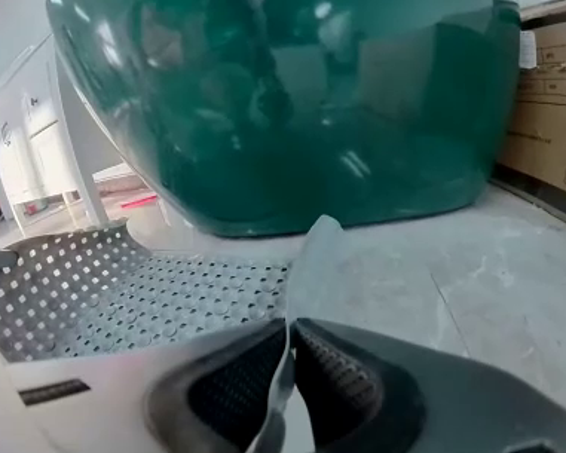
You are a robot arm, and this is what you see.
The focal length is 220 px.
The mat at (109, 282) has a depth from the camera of 380 millimetres.
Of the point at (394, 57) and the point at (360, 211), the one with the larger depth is the point at (360, 211).
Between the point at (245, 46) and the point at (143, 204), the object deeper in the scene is the point at (143, 204).
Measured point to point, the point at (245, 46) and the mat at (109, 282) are 486 millimetres apart.
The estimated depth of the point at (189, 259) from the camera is 439 millimetres.
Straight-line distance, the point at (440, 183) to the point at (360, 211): 182 millimetres.
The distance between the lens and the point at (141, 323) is 296 millimetres.
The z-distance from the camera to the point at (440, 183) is 402 millimetres.
